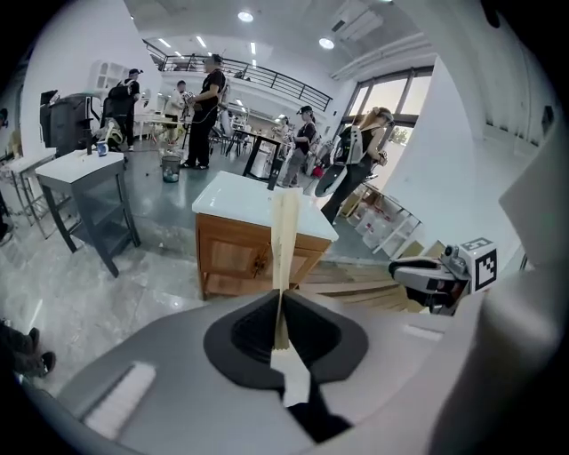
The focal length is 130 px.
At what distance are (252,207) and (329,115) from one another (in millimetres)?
6672

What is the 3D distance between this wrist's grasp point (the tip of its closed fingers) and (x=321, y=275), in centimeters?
120.5

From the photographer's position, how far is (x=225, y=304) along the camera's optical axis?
0.080m

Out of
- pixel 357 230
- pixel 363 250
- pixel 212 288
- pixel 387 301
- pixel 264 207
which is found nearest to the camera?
pixel 264 207

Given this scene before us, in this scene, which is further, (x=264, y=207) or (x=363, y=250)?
(x=363, y=250)

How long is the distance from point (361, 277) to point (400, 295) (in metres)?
0.988

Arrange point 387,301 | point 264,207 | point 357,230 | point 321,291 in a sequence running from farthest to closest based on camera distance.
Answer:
point 357,230, point 387,301, point 321,291, point 264,207

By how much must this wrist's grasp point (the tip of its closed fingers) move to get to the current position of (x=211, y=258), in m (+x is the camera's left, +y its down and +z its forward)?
(0.331, 0.090, 0.437)

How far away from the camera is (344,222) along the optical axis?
7.664ft

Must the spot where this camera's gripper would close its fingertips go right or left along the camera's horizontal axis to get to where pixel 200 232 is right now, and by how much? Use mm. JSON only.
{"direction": "left", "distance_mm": 318}

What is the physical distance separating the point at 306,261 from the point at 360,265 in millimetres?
1320

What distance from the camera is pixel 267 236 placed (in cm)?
52.0

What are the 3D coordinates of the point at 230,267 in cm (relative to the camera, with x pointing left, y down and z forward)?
(25.6, 20.3, 60.8)

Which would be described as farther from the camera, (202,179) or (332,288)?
(202,179)

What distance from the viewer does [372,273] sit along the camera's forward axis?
1536mm

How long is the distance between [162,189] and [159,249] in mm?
647

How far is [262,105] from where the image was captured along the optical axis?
4.206m

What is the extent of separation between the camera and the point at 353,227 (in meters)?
2.297

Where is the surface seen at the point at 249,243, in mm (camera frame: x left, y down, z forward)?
(138, 68, 526)

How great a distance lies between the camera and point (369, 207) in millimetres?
2177

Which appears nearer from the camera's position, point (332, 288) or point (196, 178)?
point (332, 288)

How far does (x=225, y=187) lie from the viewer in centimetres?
58.7

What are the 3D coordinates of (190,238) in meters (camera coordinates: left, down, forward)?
(0.737, 0.100, 0.939)

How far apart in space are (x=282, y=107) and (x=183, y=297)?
21.194 ft

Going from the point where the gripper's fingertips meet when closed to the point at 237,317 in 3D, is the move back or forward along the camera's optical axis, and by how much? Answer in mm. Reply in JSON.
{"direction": "back", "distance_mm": 42}

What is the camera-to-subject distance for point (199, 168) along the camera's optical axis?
1852 mm

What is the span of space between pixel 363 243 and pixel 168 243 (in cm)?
243.9
